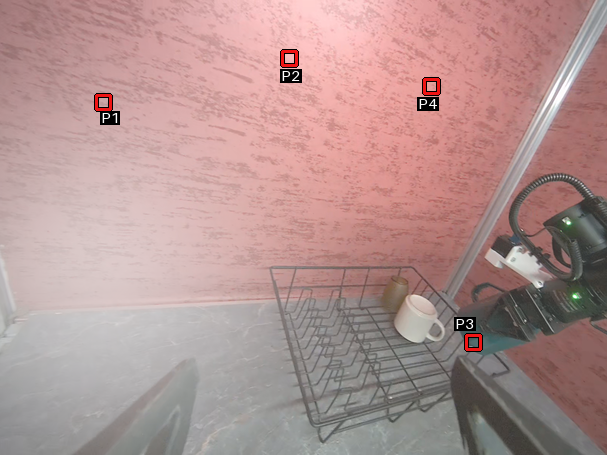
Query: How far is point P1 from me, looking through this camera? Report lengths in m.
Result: 0.427
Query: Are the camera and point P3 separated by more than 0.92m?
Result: no
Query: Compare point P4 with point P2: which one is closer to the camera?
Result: point P2
